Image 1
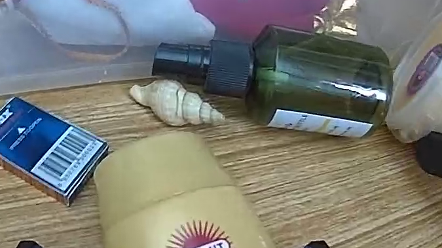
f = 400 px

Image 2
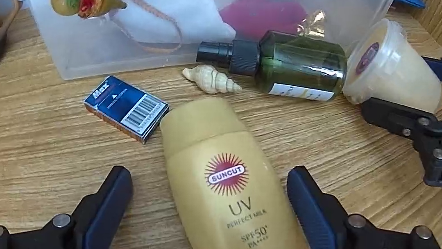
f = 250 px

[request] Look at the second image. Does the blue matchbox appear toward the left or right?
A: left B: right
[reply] A
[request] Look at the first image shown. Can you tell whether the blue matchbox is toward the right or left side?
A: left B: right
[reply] A
